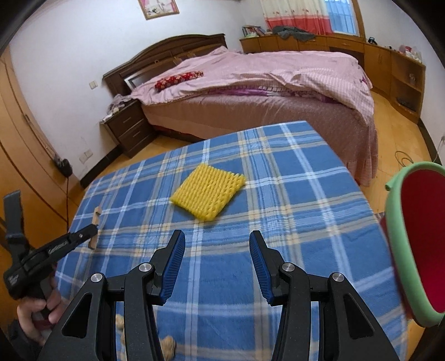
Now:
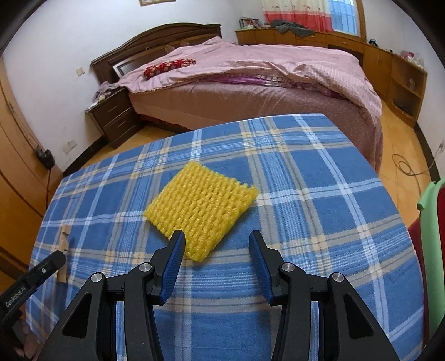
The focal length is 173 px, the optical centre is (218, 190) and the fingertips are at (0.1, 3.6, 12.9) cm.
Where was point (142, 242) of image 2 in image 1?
[169, 217]
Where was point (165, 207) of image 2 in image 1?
[185, 192]
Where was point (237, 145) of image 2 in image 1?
[235, 150]
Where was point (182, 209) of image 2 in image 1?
[197, 192]
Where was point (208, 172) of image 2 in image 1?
[214, 169]
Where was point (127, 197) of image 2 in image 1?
[156, 189]
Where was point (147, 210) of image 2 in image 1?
[172, 196]
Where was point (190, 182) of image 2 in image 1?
[201, 176]
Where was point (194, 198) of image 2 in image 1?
[205, 185]
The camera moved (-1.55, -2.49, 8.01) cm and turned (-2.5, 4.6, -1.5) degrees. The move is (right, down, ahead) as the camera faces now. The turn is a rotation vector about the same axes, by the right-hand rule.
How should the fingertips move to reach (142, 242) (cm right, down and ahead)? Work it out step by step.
In image 1: (169, 217)
Lens distortion: too large to triangulate
Estimated depth ≈ 14.4 cm
Right of the camera ≈ -7.1 cm
Down from the camera ≈ 4.9 cm
From the fingertips = (right, down, depth) − fingertips = (-7.1, 4.9, 14.4) − (0.1, 3.6, 12.9) = (-7.2, 1.3, 1.5) cm
Between the fingers? no
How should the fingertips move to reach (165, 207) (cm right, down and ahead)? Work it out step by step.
In image 1: (185, 192)
Lens distortion: small
Without the rotation = (185, 192) rotated by (2.5, -4.6, 1.5) degrees = (170, 183)
Disparity in y = 183 − 207 = -24 px
Pixels from centre = 183 − 190 = -7 px
Depth = (focal length × move down − pixels from centre × move ahead) / disparity = (173 × (-2.49) − (-7) × 8.01) / (-24) = (-430.77 − (-56.07)) / (-24) = -374.7 / (-24) = 15.6 cm
Right of the camera ≈ -5.0 cm
Down from the camera ≈ 1.6 cm
From the fingertips = (right, down, depth) − fingertips = (-5.0, 1.6, 15.6) − (0.1, 3.6, 12.9) = (-5.1, -2.0, 2.7) cm
Between the fingers? no
